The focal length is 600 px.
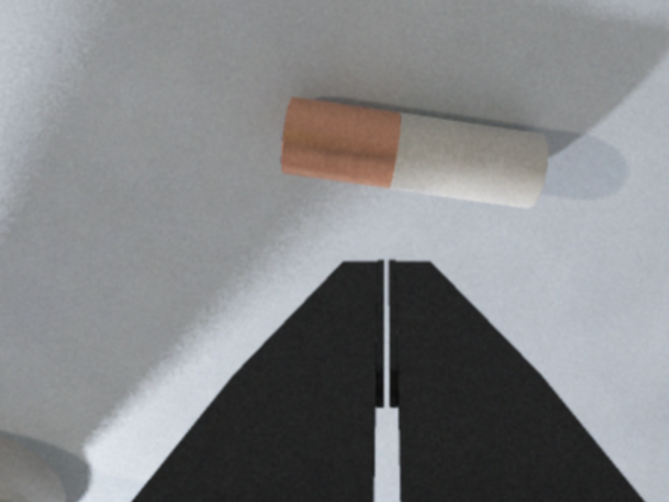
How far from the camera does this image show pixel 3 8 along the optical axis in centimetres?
16.1

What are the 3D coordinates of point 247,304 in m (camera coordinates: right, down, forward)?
(-0.030, 0.019, 0.215)

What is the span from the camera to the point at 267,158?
0.180m

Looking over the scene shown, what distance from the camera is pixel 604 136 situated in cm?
16.8

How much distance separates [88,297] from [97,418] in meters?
0.066

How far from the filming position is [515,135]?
157 millimetres

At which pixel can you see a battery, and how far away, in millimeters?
[412,153], 154 millimeters

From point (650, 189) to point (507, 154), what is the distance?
56mm

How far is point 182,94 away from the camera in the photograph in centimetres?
17.1

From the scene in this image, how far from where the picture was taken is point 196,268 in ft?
0.679

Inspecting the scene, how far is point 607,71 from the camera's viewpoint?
15.7 cm

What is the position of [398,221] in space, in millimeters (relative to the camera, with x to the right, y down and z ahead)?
(21, -9, 190)

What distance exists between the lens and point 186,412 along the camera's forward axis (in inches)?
9.86
